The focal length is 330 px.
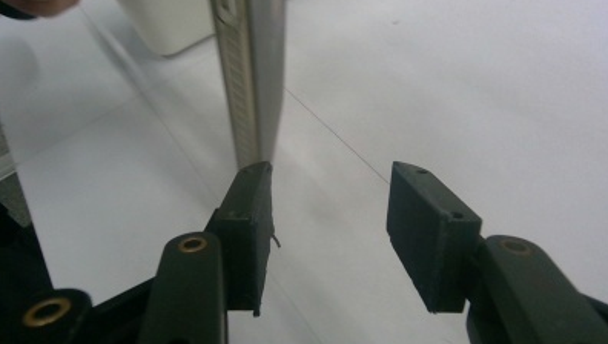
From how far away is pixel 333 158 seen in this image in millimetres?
228

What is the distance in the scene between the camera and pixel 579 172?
206 mm

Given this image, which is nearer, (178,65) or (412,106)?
(412,106)

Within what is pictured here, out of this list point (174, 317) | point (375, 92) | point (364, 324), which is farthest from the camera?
point (375, 92)

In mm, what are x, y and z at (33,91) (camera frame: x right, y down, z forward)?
(-238, -71, 288)

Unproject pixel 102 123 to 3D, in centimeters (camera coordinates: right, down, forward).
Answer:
(-16.1, -3.9, 26.3)

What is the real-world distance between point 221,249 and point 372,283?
0.135 metres

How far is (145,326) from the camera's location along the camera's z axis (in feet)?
0.164

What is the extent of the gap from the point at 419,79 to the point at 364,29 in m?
0.072

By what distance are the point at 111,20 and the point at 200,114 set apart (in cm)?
17.3

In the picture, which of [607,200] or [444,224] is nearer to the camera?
[444,224]

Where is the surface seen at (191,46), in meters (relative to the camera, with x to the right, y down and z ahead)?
(-0.102, -0.113, 0.300)

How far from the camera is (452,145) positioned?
8.86 inches

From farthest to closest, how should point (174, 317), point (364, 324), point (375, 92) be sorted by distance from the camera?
1. point (375, 92)
2. point (364, 324)
3. point (174, 317)

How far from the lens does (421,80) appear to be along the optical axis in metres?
0.257

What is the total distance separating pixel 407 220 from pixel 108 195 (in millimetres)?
214

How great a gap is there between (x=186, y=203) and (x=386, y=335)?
0.144m

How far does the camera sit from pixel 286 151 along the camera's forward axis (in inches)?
9.22

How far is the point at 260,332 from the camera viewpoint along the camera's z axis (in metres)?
0.177

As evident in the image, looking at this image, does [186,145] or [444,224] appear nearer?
[444,224]

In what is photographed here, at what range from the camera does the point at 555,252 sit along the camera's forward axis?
0.184 meters

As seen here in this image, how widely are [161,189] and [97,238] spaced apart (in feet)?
0.163

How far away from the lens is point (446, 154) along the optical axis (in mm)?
222
